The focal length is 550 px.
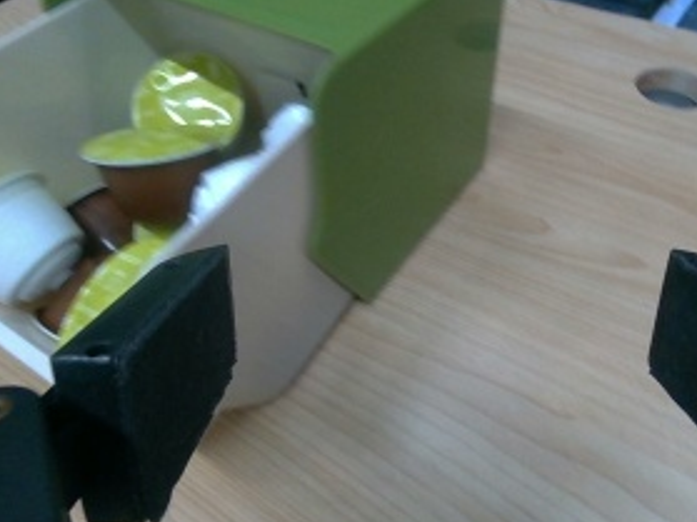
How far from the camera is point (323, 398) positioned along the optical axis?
23.1cm

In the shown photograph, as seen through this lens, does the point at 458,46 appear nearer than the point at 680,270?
No

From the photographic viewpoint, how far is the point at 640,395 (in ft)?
0.709

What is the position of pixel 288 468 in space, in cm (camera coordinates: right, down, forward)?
(-2.3, 8.0, 21.3)

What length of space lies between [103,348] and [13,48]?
0.201m

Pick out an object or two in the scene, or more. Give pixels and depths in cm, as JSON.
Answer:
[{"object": "box", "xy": [273, 248], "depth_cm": 17.9}, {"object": "capsules", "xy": [166, 111], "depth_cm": 25.8}, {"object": "green lid", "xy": [410, 116], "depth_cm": 21.3}]

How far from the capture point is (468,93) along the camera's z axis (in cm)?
25.0

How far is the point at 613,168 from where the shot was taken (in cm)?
30.4

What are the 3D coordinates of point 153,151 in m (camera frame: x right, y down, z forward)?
(-0.071, -0.040, 0.204)

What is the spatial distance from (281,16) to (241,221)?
0.075 m

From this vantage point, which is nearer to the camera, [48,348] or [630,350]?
[48,348]

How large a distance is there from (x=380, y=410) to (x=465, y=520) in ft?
0.173

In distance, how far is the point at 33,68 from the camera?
0.223 m

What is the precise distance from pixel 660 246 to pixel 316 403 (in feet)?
0.617

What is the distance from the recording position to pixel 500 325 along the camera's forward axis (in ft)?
0.802

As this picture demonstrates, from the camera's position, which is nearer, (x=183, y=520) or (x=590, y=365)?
(x=183, y=520)

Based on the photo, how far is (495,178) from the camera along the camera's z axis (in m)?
0.307

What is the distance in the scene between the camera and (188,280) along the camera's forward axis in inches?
3.22
